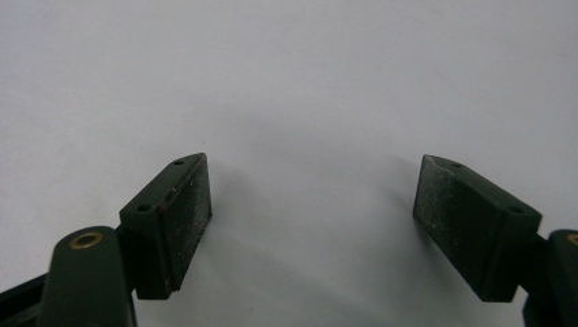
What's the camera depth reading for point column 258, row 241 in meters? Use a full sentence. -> From the lens, point column 258, row 241 is about 0.118 m away.
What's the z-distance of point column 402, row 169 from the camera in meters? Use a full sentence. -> The camera sees point column 402, row 169 at a depth of 0.132 m.
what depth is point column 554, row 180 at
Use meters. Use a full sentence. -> The z-distance from the camera to point column 554, row 180 is 0.131 m.
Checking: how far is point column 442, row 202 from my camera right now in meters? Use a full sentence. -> The photo places point column 442, row 202 at a depth of 0.086 m.
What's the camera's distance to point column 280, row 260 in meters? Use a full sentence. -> The camera's distance to point column 280, row 260 comes out to 0.116 m.
